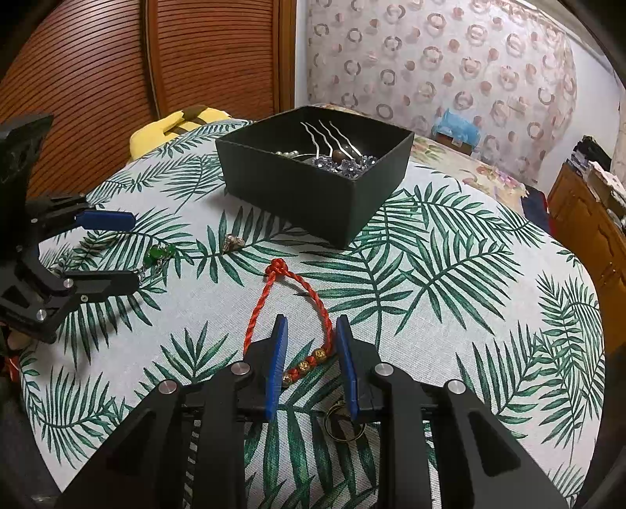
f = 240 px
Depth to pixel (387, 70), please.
139.4 centimetres
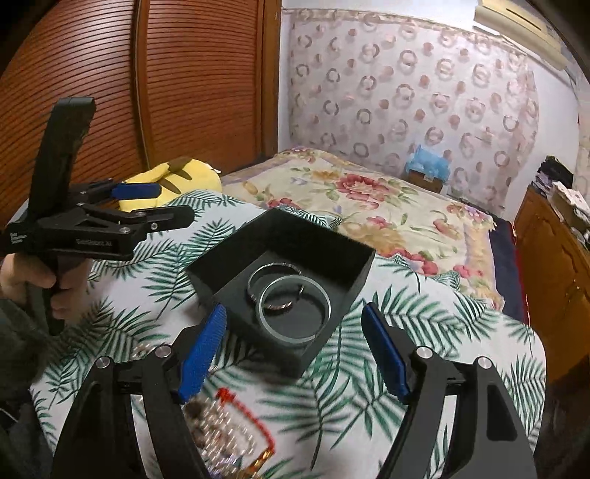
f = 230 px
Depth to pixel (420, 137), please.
151.5 centimetres
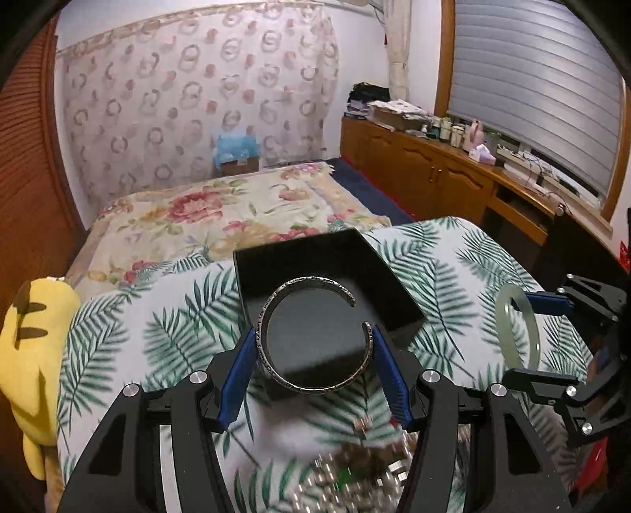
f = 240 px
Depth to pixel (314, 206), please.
97.8 centimetres
